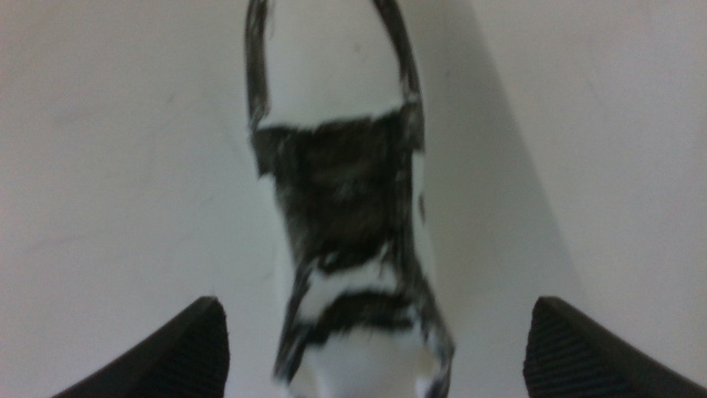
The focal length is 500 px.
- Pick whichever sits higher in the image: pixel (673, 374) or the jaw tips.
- The jaw tips.
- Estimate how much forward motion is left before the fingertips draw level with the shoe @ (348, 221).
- 0.5 inches.
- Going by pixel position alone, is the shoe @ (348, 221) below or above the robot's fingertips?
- Above.
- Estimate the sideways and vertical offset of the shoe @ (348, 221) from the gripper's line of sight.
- Left by 0.3 inches, then up by 0.9 inches.
